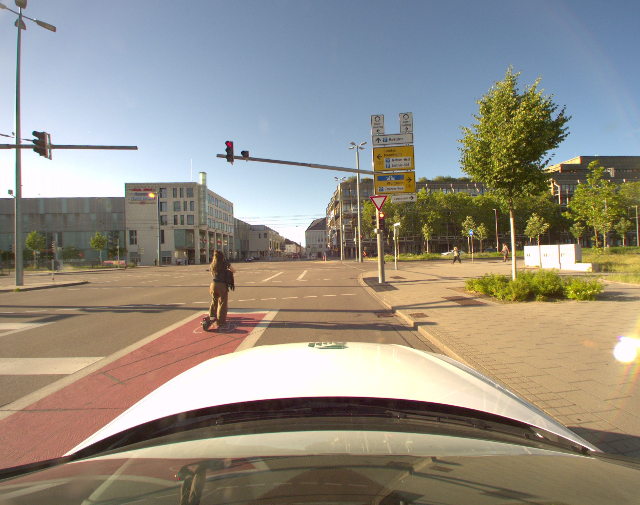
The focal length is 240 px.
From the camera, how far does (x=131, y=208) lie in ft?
198

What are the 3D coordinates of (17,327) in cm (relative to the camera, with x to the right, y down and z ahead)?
(-651, 160, 508)

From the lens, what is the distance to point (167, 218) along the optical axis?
6102 cm

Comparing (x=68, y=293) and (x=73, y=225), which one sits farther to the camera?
(x=73, y=225)

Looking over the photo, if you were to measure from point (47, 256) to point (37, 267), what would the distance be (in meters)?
22.2

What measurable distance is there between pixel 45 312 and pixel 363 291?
9.37 m

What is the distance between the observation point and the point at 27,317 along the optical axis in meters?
5.97

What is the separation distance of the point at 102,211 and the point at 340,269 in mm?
70286

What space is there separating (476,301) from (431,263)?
1883 centimetres

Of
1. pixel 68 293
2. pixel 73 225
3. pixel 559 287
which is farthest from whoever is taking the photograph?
pixel 73 225

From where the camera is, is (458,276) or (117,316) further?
(458,276)

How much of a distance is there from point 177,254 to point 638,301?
240 ft

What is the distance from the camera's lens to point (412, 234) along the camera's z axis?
225 feet

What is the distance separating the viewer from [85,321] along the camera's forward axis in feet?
18.1

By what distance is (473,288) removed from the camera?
25.9 ft

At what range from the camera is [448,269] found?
16400 mm

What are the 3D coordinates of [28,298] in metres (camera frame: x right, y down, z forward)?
(-10.86, 1.72, 8.78)

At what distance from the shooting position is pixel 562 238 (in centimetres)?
6838

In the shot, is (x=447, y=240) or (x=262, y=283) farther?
(x=447, y=240)

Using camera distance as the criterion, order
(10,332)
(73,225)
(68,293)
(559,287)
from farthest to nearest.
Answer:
(73,225)
(68,293)
(559,287)
(10,332)

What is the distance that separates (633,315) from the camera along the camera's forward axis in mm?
4468

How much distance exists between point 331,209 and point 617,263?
6421 centimetres

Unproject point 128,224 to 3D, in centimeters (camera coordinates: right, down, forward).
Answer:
(-4938, -653, 6022)
